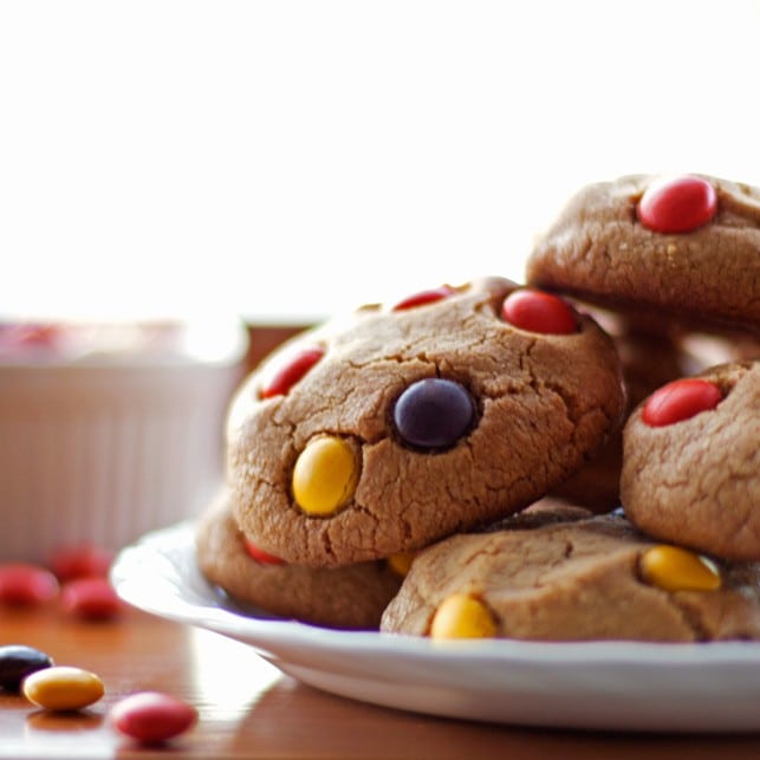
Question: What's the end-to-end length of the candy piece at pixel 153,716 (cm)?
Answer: 1.4

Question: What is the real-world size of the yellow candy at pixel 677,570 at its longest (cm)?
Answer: 1.3

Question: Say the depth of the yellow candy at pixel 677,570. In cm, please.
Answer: 27.7

